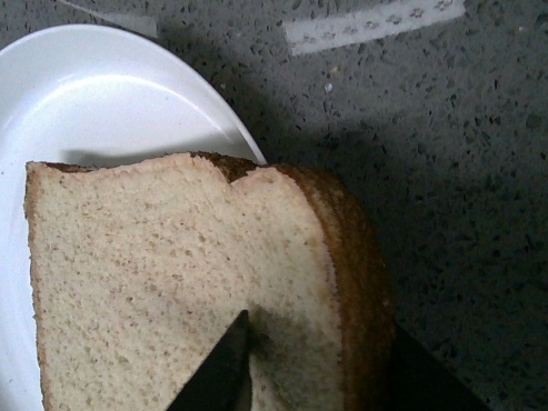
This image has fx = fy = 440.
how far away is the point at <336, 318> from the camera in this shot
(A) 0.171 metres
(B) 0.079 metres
B
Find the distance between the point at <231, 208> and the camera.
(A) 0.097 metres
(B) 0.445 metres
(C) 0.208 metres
A
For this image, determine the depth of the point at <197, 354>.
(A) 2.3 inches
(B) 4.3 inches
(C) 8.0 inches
B
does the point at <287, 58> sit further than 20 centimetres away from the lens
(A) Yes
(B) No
B
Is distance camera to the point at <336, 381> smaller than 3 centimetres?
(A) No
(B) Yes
A
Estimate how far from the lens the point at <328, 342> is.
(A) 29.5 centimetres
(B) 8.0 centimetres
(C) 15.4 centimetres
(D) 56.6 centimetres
B
